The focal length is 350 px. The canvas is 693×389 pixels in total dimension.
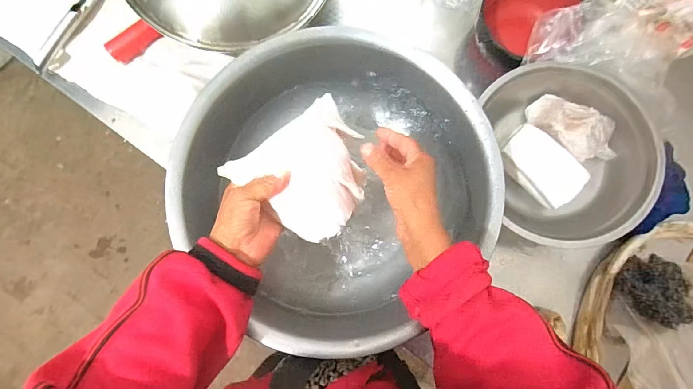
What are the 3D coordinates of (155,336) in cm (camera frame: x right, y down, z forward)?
(-16.6, 12.3, 30.7)

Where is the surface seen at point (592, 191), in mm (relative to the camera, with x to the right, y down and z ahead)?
(347, -4, 497)

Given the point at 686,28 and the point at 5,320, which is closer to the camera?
the point at 686,28

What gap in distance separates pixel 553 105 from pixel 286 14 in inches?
16.58

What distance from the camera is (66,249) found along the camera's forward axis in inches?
51.73

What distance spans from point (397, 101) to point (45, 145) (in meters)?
1.553

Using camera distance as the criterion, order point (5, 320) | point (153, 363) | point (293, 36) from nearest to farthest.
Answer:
point (153, 363) → point (293, 36) → point (5, 320)

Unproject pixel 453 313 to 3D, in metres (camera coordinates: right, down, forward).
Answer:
(0.095, 0.106, 0.313)

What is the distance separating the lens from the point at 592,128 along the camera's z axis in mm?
487

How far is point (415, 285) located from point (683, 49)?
0.514 m

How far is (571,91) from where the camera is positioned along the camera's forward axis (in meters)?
0.520

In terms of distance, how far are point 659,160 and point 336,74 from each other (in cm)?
44.8

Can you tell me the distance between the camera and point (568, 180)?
0.475m

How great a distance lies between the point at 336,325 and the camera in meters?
0.473

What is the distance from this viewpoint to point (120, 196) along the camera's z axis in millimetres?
1381

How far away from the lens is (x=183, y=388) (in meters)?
0.312

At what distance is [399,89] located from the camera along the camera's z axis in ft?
1.656

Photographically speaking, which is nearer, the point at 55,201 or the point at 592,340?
the point at 592,340

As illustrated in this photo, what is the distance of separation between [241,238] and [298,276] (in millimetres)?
145

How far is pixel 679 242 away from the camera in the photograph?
0.525m

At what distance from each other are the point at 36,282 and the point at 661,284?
5.800ft

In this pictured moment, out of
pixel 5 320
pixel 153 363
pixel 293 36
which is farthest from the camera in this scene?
pixel 5 320

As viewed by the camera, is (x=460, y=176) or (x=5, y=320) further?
(x=5, y=320)
